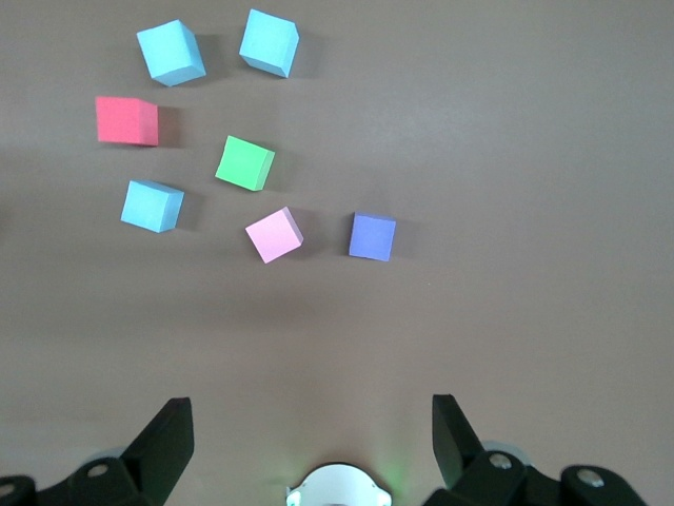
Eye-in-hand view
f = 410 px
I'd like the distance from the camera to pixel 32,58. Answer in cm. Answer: 61.0 cm
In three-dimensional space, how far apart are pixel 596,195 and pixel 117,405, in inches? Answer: 34.7 in
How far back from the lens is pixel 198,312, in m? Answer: 0.684 m
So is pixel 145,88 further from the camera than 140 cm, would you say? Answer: no
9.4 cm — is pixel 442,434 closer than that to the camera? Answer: no
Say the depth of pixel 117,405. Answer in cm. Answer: 72.3 cm
